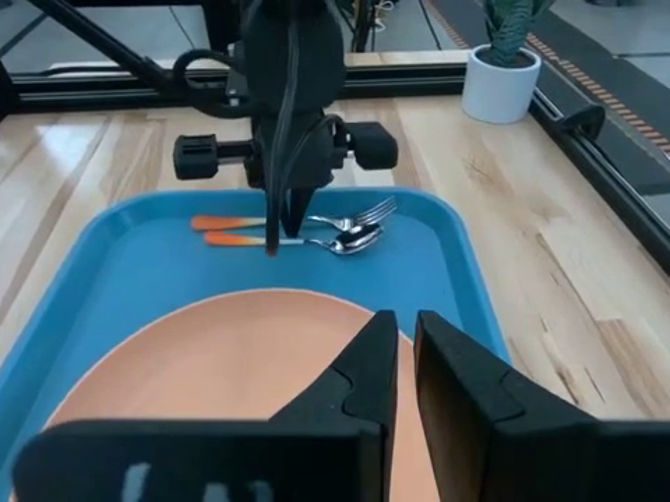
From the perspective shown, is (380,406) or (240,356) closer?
(380,406)

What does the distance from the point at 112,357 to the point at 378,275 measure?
0.218m

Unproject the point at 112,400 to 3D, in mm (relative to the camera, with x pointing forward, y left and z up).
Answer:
(304, 147, -99)

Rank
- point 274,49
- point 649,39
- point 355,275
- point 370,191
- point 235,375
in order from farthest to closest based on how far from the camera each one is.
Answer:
point 649,39
point 370,191
point 355,275
point 235,375
point 274,49

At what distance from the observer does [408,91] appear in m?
0.682

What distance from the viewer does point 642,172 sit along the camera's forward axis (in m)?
2.144

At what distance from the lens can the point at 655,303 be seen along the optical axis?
0.378 m

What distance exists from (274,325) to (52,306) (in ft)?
0.541

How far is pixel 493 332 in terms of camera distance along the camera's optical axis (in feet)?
1.051

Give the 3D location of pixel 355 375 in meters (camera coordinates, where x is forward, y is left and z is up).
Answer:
(0.072, -0.003, -0.020)

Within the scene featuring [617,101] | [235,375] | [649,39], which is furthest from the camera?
[649,39]

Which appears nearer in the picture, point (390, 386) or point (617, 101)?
point (390, 386)

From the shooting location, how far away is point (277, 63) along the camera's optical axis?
0.859 feet

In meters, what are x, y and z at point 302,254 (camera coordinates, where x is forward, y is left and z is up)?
(0.425, 0.030, -0.003)

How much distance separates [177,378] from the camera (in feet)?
1.077

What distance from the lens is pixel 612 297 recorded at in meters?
0.385

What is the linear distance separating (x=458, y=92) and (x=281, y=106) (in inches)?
19.32

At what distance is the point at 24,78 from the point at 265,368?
2.026 ft

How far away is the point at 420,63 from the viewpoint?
2.415ft

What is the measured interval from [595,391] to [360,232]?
0.765ft

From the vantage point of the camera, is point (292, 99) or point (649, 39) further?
point (649, 39)

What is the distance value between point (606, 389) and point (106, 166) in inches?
21.84

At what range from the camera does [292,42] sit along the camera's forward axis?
0.256 metres
